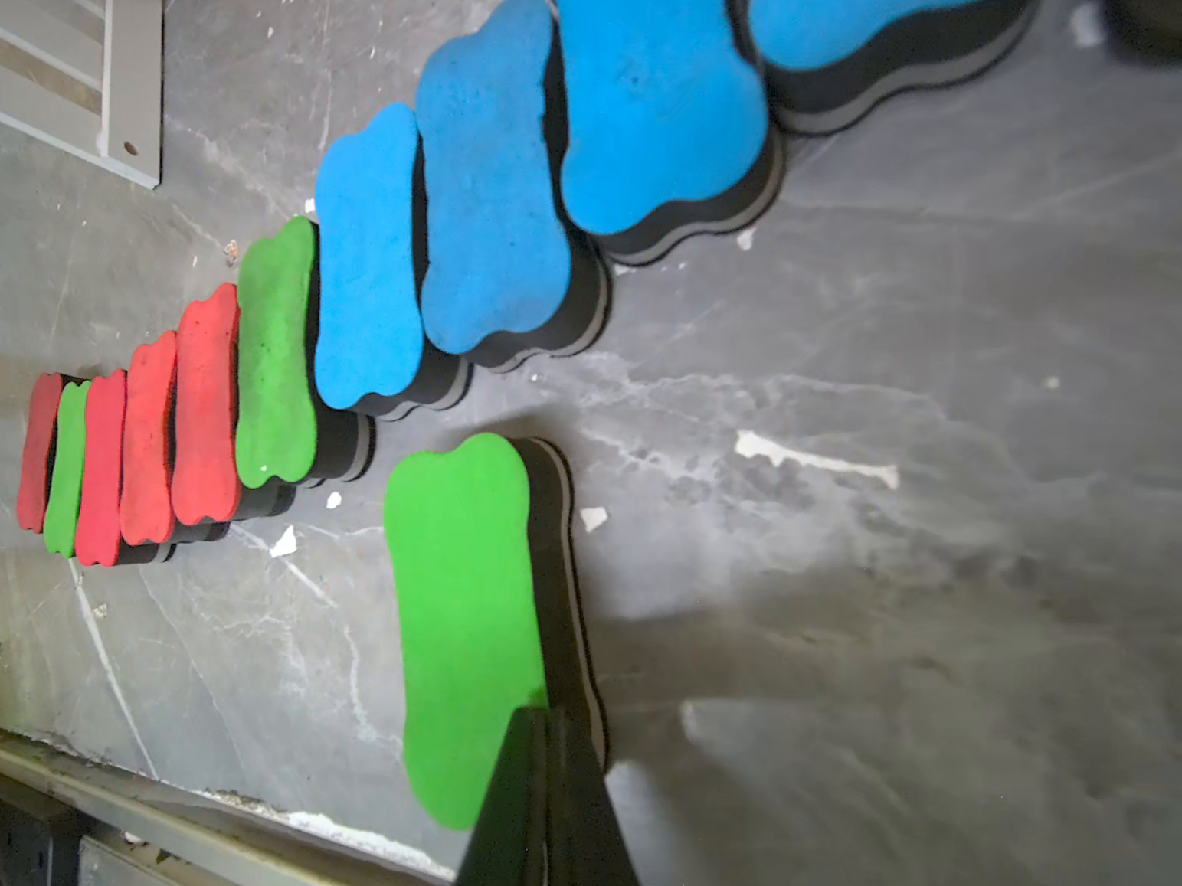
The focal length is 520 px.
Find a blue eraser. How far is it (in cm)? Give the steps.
Pixel: (672, 168)
Edge pixels: (568, 123), (767, 109)
Size in the image = √((767 − 568)² + (123 − 109)²) = 199 px
True size ≈ 3.7 cm
Depth = focal length × true size ÷ size in the image = 520 × 3.7 ÷ 199 = 9.7 cm
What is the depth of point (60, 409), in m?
0.231
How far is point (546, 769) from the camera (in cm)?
7.9
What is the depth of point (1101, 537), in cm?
7.4
